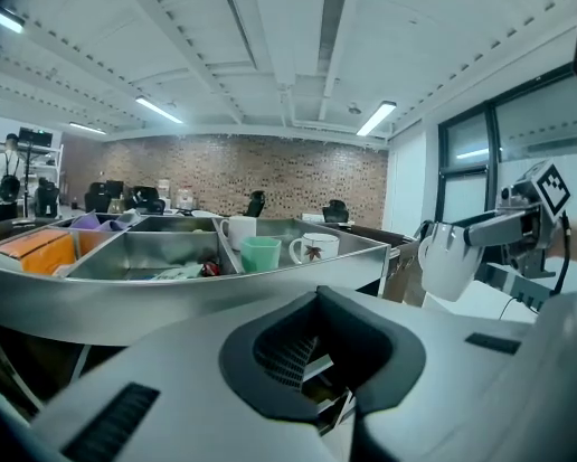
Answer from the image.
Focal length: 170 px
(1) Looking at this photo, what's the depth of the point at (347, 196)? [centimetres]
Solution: It's 352.5 cm away.
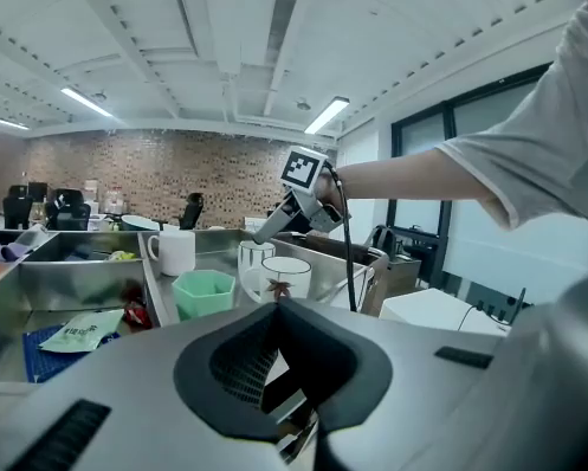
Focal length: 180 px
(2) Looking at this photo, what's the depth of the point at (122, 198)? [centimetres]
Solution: It's 252.7 cm away.
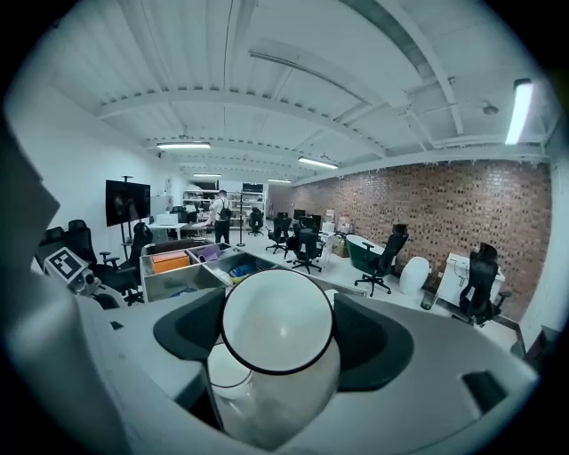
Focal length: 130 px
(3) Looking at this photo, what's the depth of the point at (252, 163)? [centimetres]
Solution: It's 445.7 cm away.
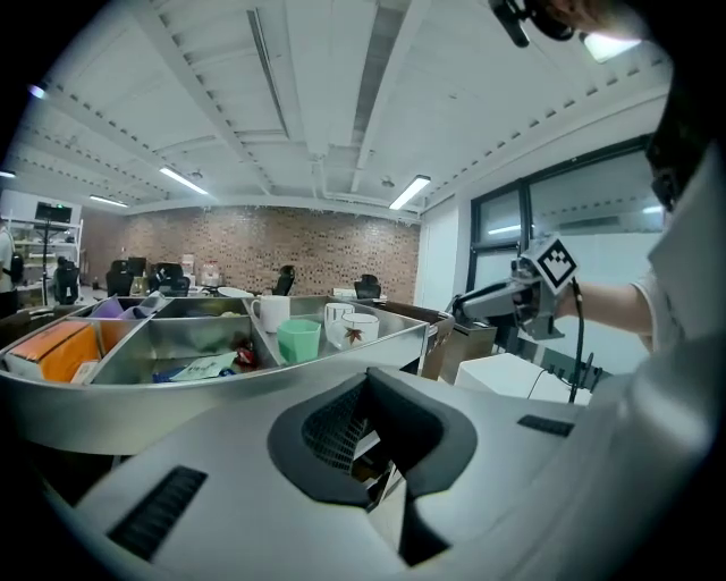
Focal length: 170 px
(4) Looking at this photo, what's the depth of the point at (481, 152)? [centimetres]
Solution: It's 163.4 cm away.
